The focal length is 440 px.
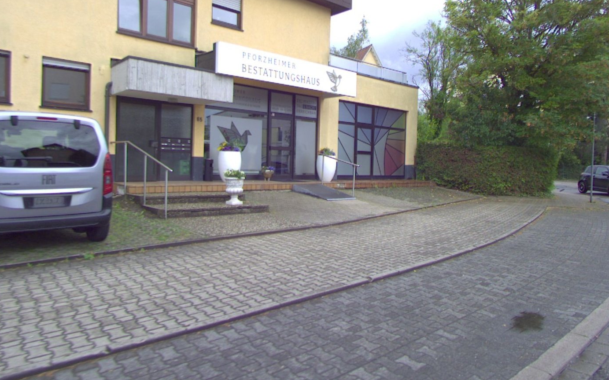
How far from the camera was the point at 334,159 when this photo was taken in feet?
47.7

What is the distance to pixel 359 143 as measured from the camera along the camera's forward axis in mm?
16968

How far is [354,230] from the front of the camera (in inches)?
327

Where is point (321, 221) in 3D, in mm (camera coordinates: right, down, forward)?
(346, 608, 8906)

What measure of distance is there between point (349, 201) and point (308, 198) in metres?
1.12

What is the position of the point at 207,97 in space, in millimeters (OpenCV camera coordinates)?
(-2460, -2261, 10893)

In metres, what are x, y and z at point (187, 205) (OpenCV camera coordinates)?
(-2.44, 0.30, 9.07)

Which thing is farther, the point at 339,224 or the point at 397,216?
the point at 397,216

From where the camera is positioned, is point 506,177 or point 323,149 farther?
point 506,177

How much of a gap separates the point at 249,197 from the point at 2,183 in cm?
618

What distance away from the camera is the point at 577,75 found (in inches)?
681

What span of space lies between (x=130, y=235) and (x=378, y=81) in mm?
12916

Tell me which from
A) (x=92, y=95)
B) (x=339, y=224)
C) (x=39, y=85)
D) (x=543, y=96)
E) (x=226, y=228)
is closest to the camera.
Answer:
(x=226, y=228)

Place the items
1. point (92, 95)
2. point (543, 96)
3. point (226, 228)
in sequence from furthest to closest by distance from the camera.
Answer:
1. point (543, 96)
2. point (92, 95)
3. point (226, 228)

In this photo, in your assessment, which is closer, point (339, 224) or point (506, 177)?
point (339, 224)

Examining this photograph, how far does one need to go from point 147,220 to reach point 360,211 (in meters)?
4.96

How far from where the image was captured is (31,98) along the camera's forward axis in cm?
947

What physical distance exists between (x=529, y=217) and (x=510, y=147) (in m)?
6.04

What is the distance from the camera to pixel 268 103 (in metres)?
13.9

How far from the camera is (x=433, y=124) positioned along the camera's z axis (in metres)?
23.0

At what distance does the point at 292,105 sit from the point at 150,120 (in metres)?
5.05

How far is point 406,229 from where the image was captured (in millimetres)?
8673

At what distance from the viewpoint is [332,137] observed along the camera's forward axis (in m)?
15.8
